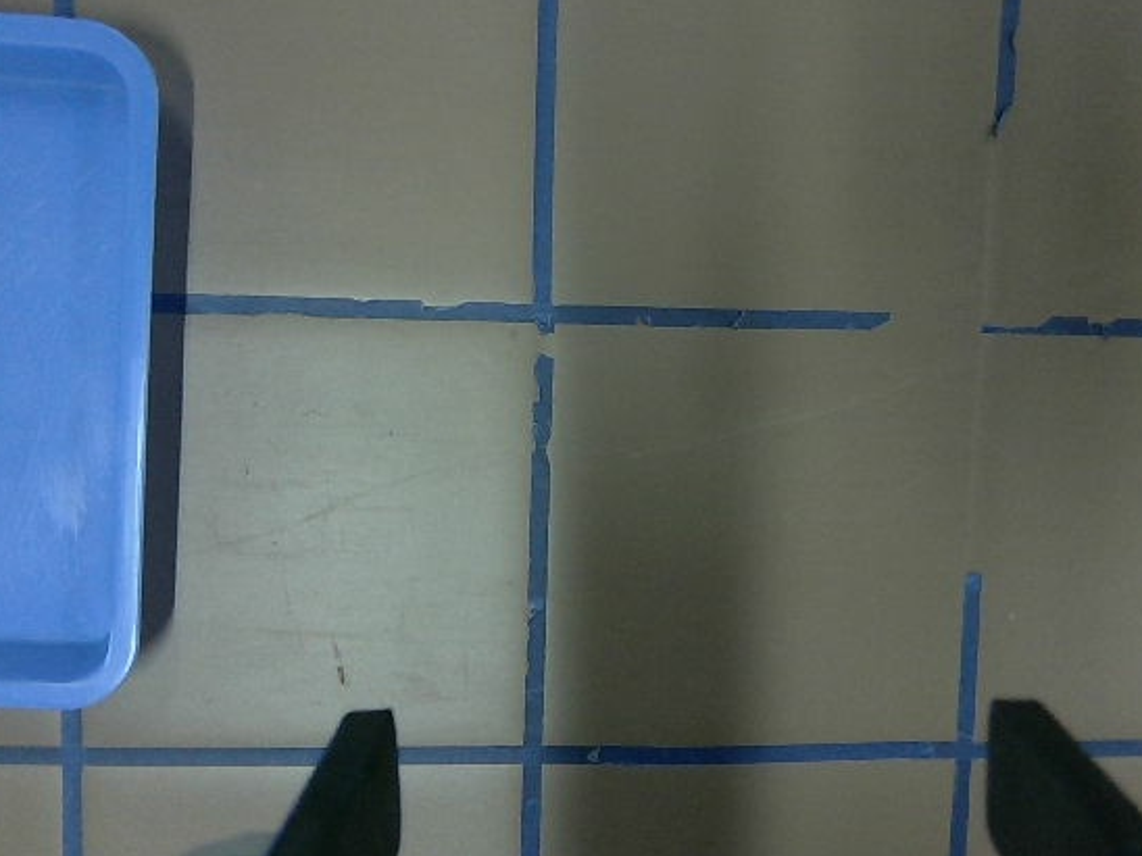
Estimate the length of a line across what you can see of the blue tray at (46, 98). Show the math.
Physical span ≈ 33.1 cm
Opposite edges: (47, 17), (47, 707)
Span in pixels = 707 − 17 = 690 px
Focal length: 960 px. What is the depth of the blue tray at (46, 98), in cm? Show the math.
Distance = focal length × physical span ÷ span in pixels = 960 × 33.1 ÷ 690 = 46.1 cm
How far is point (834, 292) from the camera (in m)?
0.52
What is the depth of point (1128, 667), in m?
0.55
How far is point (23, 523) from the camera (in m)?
0.49
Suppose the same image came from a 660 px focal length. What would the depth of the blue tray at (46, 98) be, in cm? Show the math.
Distance = focal length × physical span ÷ span in pixels = 660 × 33.1 ÷ 690 = 31.7 cm
